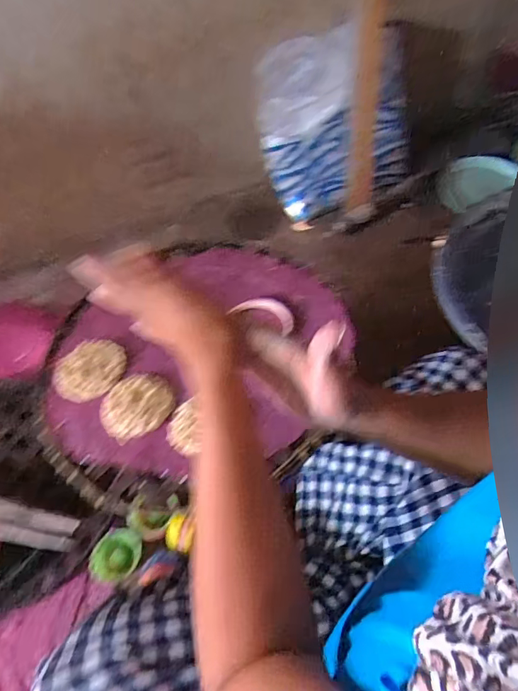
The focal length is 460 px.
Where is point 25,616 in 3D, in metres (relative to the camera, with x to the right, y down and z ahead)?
(-0.305, 0.354, 0.600)

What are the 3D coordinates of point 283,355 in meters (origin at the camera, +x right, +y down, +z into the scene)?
(0.019, 0.008, 0.352)

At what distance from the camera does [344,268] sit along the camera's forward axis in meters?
1.027

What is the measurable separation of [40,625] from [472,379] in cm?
61.8

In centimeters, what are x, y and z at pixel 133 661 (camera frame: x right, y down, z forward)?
(-10.8, 27.1, 39.6)

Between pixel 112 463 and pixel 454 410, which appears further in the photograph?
pixel 112 463

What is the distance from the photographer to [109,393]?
0.544 m

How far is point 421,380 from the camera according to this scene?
53.5cm

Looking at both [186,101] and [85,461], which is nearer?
[85,461]

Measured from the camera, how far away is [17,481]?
0.707 metres

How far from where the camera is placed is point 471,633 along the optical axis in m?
0.206

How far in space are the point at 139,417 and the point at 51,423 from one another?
0.108 m

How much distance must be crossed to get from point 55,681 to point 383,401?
0.362m

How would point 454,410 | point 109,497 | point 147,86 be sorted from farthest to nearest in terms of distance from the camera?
point 147,86 > point 109,497 > point 454,410

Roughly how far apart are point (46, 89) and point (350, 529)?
3.266ft

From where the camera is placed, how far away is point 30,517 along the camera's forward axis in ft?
1.943

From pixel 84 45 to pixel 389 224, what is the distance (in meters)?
0.679

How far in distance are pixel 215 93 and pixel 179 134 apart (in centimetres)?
14.0

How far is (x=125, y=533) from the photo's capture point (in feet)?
2.064

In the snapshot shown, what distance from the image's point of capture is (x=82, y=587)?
2.006ft

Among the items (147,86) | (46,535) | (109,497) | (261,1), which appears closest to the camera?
(109,497)

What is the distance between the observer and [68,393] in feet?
1.807

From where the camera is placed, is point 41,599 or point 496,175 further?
point 496,175
